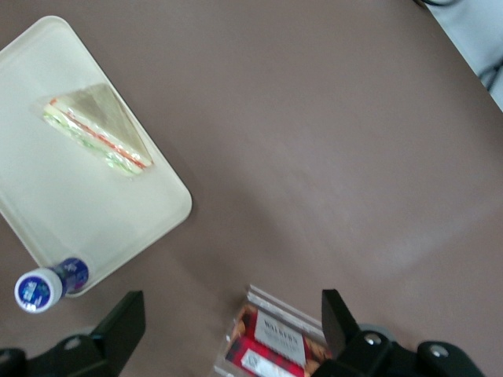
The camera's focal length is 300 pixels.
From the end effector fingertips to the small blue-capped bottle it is 37.6 cm.
